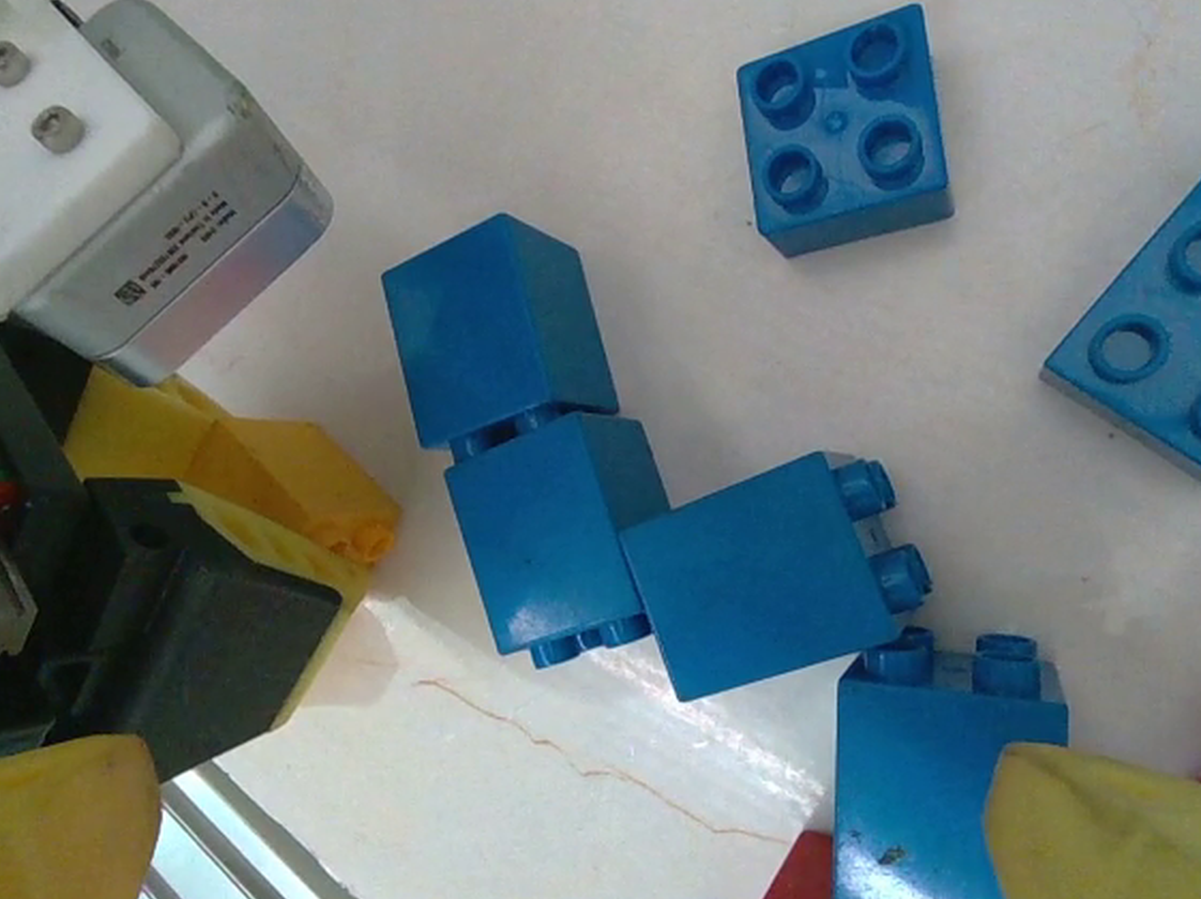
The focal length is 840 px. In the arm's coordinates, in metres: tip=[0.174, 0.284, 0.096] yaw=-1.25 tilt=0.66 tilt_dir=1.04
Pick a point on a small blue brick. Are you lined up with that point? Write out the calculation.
Small blue brick: pixel (771, 576)
Going straight down, the gripper lands at: (717, 686)
Gap right in the image ≈ 0.009 m
Gap up in the image ≈ 0.019 m
Image right, in the arm's axes = (cos(yaw), sin(yaw)) = (cos(-1.25), sin(-1.25)) = (0.315, -0.949)
Image up, in the arm's axes = (-sin(yaw), cos(yaw)) = (0.949, 0.315)
Move = gap right · image right + gap up · image up = 0.009 · (0.315, -0.949) + 0.019 · (0.949, 0.315) = (0.021, -0.003) m
New position = tip + move = (0.174, 0.284) + (0.021, -0.003) = (0.195, 0.281) m
Distance to move = √(0.021² + (-0.003)²) = 0.021 m
Lined up (within 0.02 m)? 0.021 ≥ 0.02, so no
